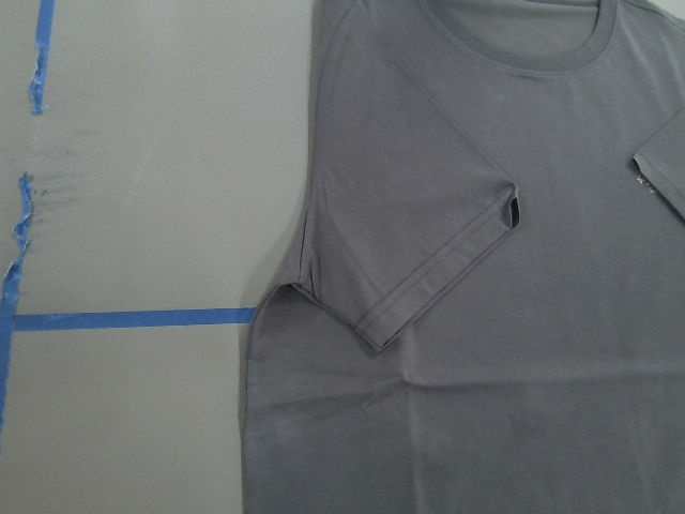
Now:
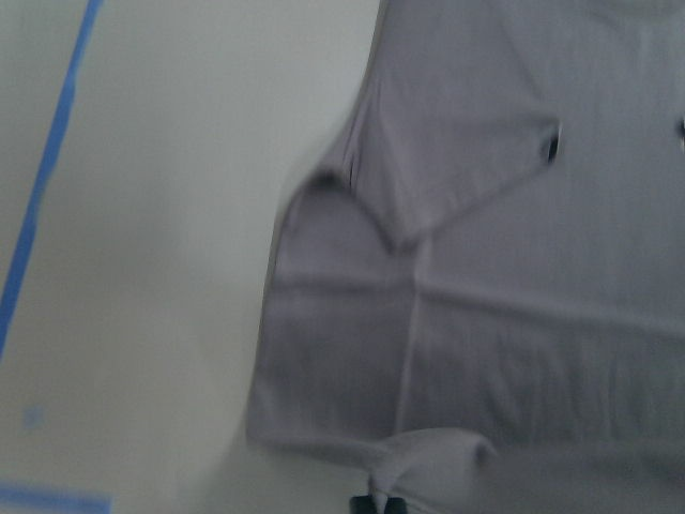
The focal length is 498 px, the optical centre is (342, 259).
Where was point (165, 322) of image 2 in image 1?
out of view
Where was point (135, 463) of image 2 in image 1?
out of view
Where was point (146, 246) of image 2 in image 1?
out of view
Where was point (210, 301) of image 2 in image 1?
out of view
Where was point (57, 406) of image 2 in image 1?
out of view
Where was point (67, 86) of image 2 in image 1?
out of view
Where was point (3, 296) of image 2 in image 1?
out of view
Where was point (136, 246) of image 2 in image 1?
out of view
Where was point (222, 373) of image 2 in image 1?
out of view
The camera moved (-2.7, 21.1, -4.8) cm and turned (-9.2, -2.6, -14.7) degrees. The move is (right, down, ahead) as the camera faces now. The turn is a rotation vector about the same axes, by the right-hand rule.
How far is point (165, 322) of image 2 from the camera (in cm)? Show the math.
Match in image 1: out of view, so can't triangulate
Depth by eye ≈ 33.6 cm
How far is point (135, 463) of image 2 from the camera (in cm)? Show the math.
Match in image 1: out of view, so can't triangulate
Depth by eye ≈ 32.5 cm
